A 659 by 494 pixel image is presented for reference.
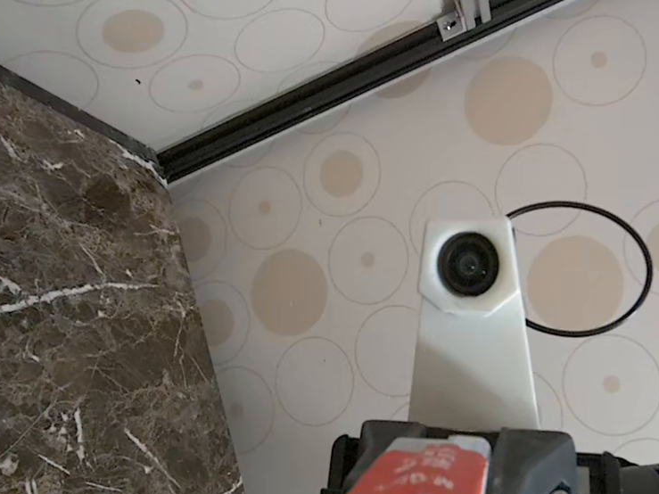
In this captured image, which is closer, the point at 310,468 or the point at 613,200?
the point at 613,200

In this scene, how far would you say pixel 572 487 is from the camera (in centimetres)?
16.8

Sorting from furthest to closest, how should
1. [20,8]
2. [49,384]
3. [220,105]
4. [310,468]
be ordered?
[220,105], [310,468], [20,8], [49,384]

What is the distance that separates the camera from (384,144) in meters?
0.770

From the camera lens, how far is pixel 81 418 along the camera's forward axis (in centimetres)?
49.9

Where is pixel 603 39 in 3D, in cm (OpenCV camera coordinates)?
(32.6, -22.8, 70.1)

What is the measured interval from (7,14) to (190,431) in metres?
0.398

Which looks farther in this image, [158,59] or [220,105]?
[220,105]

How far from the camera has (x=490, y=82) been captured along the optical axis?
29.05 inches

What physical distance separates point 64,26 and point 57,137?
0.314 feet

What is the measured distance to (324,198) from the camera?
0.784m

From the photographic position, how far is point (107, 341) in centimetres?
56.5

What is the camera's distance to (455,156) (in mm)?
737

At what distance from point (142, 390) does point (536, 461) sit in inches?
19.66

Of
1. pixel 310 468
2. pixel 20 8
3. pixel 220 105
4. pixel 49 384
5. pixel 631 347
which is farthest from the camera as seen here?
pixel 220 105

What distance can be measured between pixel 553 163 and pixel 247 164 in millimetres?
396

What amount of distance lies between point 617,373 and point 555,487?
550mm

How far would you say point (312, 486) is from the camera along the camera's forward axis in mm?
724

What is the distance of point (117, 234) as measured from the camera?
2.109ft

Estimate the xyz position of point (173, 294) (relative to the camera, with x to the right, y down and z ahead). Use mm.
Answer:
(-175, 53, 700)

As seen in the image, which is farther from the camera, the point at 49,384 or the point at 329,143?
the point at 329,143

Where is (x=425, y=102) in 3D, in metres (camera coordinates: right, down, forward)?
(0.124, -0.168, 0.761)

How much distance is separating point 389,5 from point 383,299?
31.9cm
